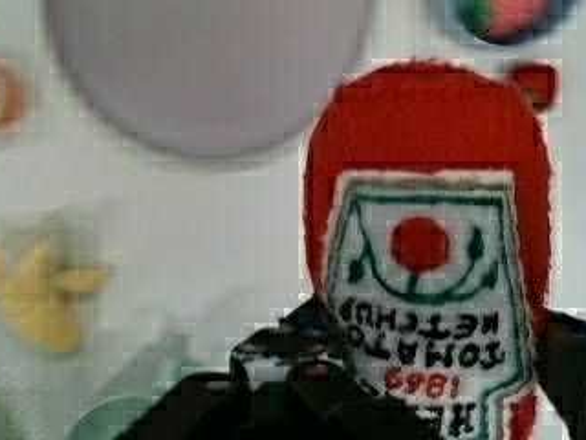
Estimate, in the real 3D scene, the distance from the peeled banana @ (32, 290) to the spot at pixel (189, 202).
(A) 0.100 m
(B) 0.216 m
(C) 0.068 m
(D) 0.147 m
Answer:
D
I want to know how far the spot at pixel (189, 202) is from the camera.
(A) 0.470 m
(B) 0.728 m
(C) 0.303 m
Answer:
A
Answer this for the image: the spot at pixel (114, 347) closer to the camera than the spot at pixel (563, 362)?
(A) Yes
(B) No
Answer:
B
